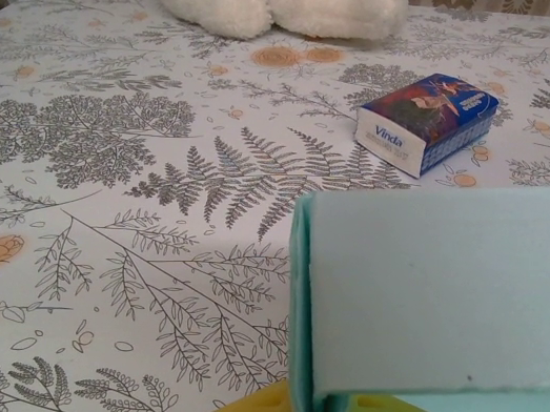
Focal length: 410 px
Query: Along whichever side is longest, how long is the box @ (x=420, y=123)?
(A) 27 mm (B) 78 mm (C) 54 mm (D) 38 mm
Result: B
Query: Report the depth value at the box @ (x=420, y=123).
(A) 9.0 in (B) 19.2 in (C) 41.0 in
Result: A
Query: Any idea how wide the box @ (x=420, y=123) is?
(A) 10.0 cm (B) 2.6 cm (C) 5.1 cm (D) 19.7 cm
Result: C
